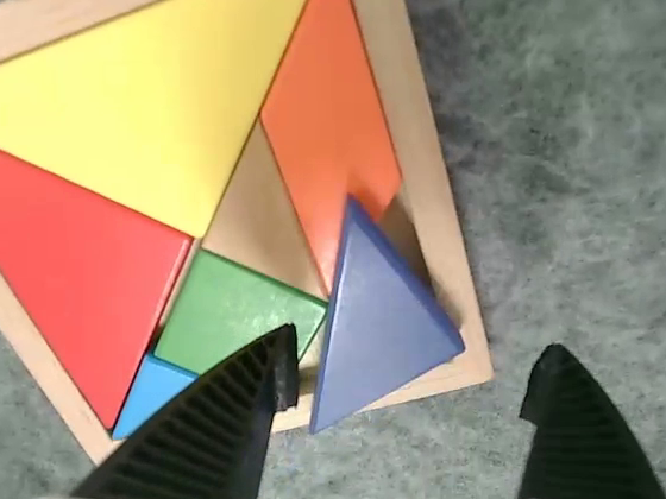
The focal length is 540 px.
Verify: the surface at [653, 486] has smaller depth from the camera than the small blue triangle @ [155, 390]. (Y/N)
Y
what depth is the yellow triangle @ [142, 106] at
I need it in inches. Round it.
Around 5 in.
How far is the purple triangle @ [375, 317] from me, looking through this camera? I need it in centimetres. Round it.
13 cm, roughly.
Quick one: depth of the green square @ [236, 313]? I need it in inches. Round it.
Somewhere near 6 in.
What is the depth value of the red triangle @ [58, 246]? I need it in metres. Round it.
Roughly 0.14 m.
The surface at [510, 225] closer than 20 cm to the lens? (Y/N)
Y
